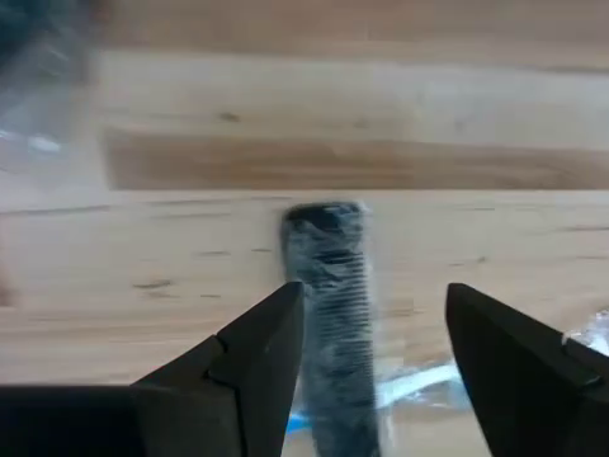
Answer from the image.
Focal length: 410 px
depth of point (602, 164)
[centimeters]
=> 15.4
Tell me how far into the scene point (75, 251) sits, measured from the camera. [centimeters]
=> 15.1
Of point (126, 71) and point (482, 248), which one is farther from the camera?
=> point (482, 248)
